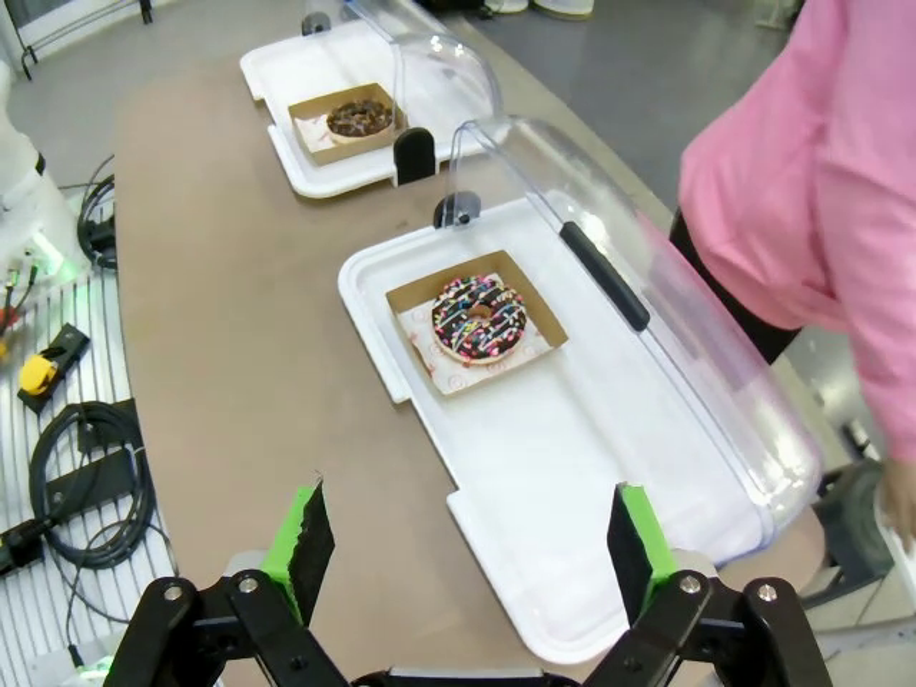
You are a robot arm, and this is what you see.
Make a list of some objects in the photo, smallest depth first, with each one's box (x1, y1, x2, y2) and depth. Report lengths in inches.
1. clear plastic cover: [442, 117, 822, 547]; 12.4 in
2. white plastic tray: [339, 202, 763, 664]; 18.6 in
3. sprinkled chocolate donut: [432, 276, 527, 365]; 19.7 in
4. brown cardboard box: [386, 250, 568, 395]; 20.1 in
5. yellow and black button: [20, 354, 57, 396]; 23.4 in
6. brown cardboard box: [288, 83, 408, 166]; 24.7 in
7. sprinkled chocolate donut: [326, 100, 392, 137]; 26.2 in
8. clear plastic cover: [302, 0, 502, 140]; 28.1 in
9. white plastic tray: [240, 19, 489, 198]; 30.0 in

